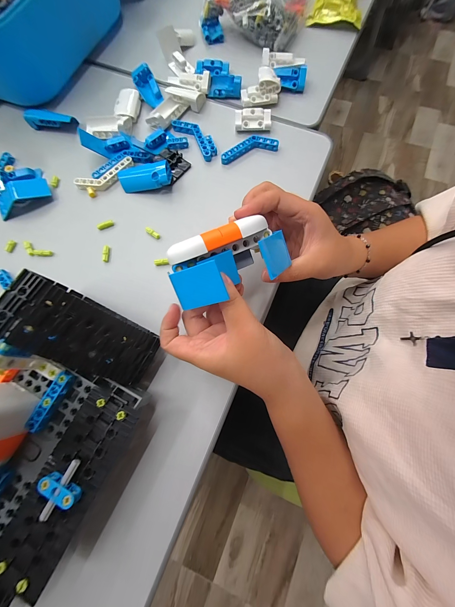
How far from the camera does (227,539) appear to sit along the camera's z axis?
709 mm

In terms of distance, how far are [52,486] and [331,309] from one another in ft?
1.149

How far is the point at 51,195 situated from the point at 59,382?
25.2cm

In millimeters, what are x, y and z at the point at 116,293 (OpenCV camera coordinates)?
(-132, -13, 283)

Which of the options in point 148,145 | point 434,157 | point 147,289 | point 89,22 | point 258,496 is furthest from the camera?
point 434,157

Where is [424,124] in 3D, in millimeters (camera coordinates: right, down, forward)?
(884, -807, 1028)

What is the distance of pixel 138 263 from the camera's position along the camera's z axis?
0.961 feet

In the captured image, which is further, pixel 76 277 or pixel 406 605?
pixel 76 277

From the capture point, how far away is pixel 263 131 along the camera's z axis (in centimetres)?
32.7

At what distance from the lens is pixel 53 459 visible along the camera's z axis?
0.192m

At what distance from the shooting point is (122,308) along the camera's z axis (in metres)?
0.277

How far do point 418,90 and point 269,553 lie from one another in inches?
75.25

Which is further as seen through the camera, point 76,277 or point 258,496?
point 258,496

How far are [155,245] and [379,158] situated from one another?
4.065ft

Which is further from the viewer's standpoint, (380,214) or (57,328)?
(380,214)

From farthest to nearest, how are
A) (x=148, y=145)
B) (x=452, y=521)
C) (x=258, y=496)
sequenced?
(x=258, y=496) → (x=148, y=145) → (x=452, y=521)

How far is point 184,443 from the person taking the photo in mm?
241

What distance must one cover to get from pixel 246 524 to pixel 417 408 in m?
0.790

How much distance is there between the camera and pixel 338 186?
0.824 meters

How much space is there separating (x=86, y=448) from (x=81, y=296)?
0.527 feet

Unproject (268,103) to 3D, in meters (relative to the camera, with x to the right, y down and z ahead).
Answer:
(0.060, -0.293, 0.338)

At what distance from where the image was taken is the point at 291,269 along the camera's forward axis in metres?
0.202

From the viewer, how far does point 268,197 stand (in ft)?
0.649
